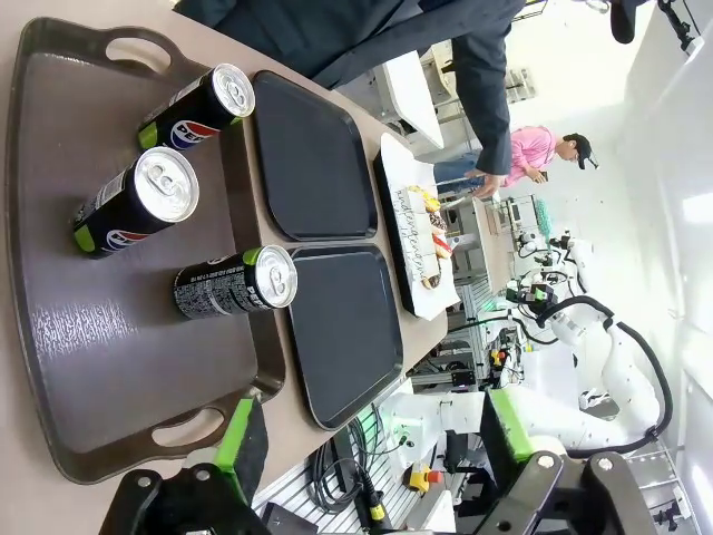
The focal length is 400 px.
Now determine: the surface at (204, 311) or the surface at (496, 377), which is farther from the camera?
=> The surface at (496, 377).
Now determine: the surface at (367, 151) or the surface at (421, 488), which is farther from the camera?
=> The surface at (421, 488).
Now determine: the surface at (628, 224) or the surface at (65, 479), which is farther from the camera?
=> The surface at (628, 224).
